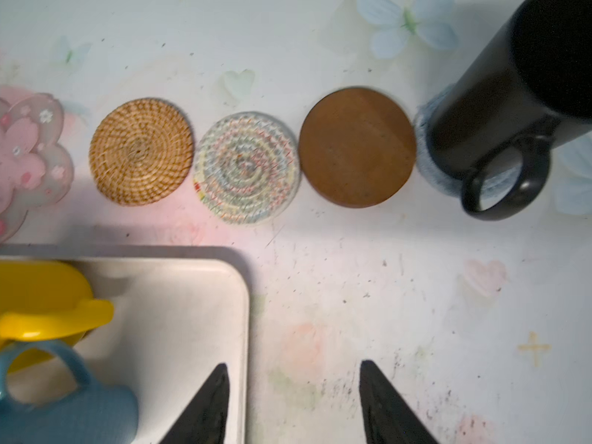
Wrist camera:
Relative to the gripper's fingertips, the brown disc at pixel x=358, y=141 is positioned 7cm right, 5cm up and 19cm forward.
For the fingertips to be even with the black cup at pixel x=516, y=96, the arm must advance 10cm.
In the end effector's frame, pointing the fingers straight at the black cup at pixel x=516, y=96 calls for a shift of 13cm right and 9cm up.
